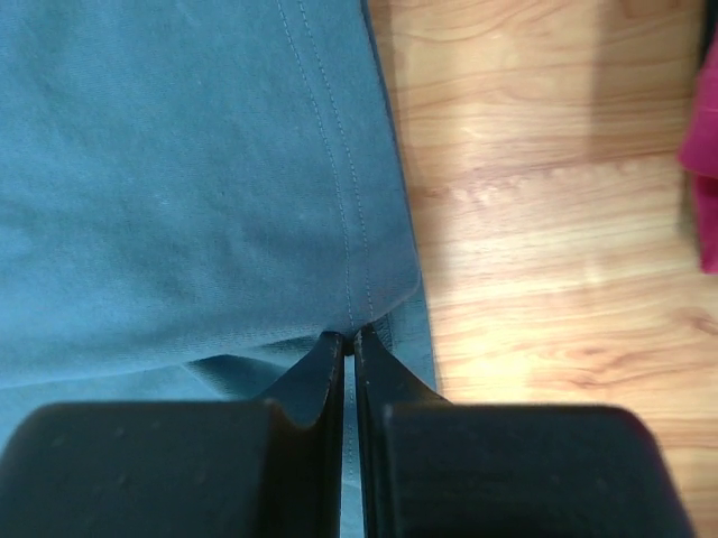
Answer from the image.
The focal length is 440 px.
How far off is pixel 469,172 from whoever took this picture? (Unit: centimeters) 14.1
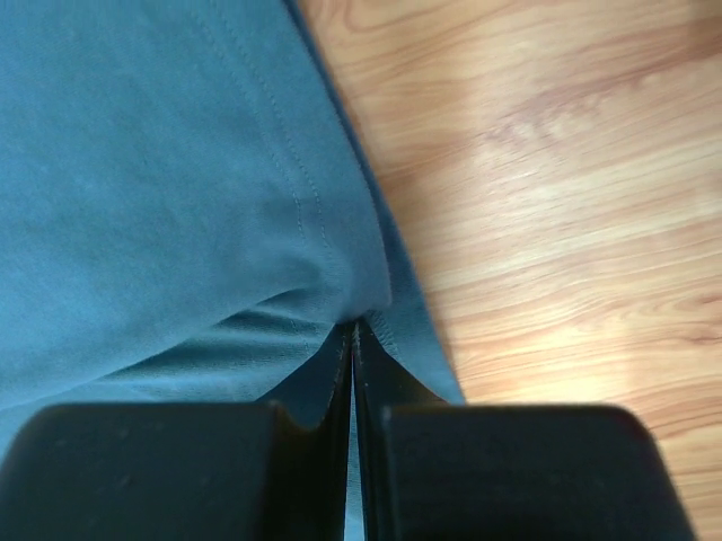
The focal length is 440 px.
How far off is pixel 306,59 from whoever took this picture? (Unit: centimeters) 11.5
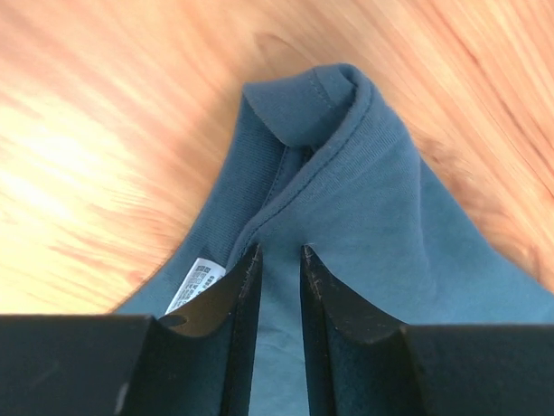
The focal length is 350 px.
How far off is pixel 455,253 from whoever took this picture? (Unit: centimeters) 17.7
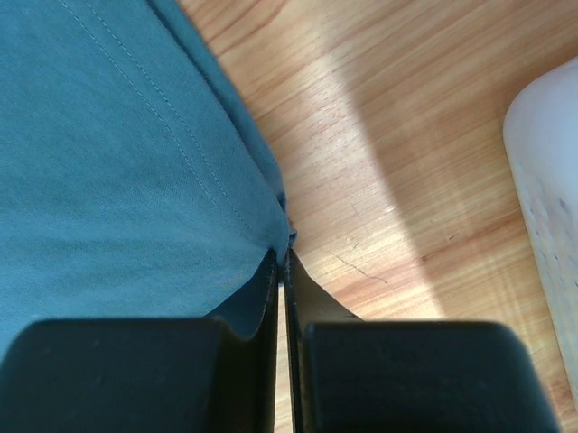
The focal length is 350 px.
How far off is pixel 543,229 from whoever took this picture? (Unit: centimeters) 12.1
